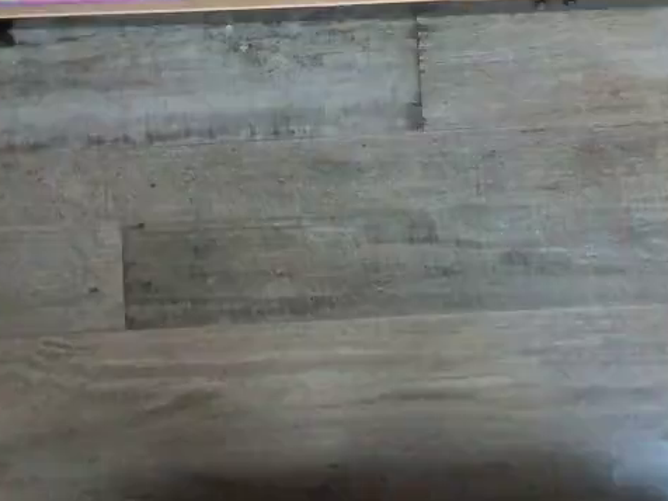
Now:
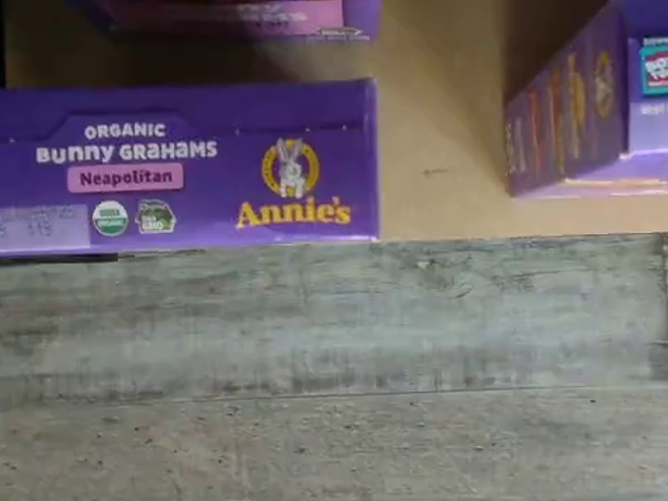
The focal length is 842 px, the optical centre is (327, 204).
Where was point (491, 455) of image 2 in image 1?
[291, 185]
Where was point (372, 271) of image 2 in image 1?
[205, 53]
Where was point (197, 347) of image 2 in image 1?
[74, 111]
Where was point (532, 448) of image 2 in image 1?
[320, 180]
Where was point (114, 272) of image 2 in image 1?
[12, 55]
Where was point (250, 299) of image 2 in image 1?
[114, 75]
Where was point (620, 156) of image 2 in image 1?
out of view
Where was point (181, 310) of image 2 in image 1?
[62, 84]
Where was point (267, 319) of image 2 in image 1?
[127, 90]
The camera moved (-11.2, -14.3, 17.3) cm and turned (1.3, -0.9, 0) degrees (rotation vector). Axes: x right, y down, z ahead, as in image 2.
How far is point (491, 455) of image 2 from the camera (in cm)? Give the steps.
Match in image 1: (291, 185)
Lens distortion: small
With the camera's turn undone = (291, 185) rotated by (-1.3, 0.9, 0) degrees = (304, 204)
Parallax in y = 204 − 455 = -251 px
Pixels from centre = 204 − 204 = 0 px
Depth = (focal length × move down − pixels from centre × move ahead) ÷ parallax = (842 × (-14.3) − 0 × 17.3) ÷ (-251) = (-12040.6 − 0) ÷ (-251) = -12040.6 ÷ (-251) = 48.0 cm
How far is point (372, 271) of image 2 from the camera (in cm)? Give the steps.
Match in image 1: (205, 53)
Lens distortion: small
With the camera's turn undone = (205, 53) rotated by (-1.3, 0.9, 0) degrees = (219, 73)
Parallax in y = 73 − 271 = -198 px
Pixels from centre = 73 − 204 = -131 px
Depth = (focal length × move down − pixels from centre × move ahead) ÷ parallax = (842 × (-14.3) − (-131) × 17.3) ÷ (-198) = (-12040.6 − (-2266.3)) ÷ (-198) = -9774.3 ÷ (-198) = 49.4 cm
